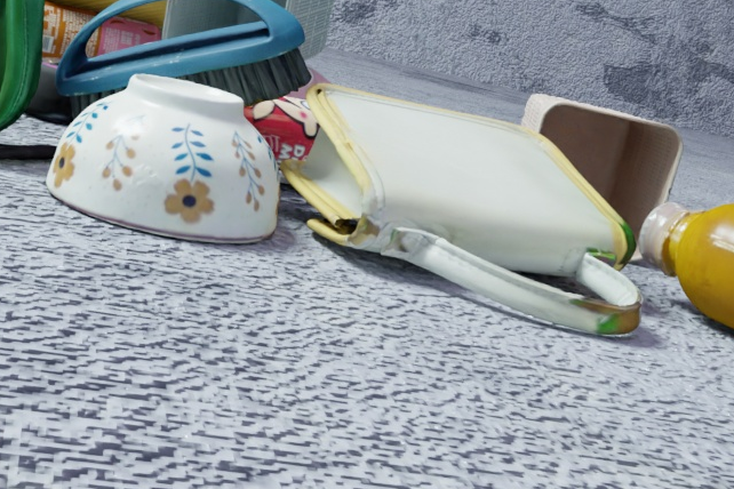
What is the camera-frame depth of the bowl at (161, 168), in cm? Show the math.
Opposite edges: (45, 180), (279, 180)
Actual size parallel to the image plane ≈ 11.3 cm
Size in the image = 279 - 45 = 234 px
Focal length ≈ 1050 px
Depth = focal length * actual size / size in the image = 1050 * 11.3 / 234 = 50.7 cm
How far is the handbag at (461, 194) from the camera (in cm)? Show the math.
Opposite edges: (280, 162), (641, 301)
Actual size parallel to the image plane ≈ 19.6 cm
Size in the image = sqrt((641 - 280)^2 + (301 - 162)^2) = 387 px
Depth = focal length * actual size / size in the image = 1050 * 19.6 / 387 = 53.2 cm
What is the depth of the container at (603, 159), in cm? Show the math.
Opposite edges: (532, 94), (652, 209)
Actual size parallel to the image plane ≈ 11.2 cm
Size in the image = sqrt((652 - 532)^2 + (209 - 94)^2) = 166 px
Depth = focal length * actual size / size in the image = 1050 * 11.2 / 166 = 70.8 cm
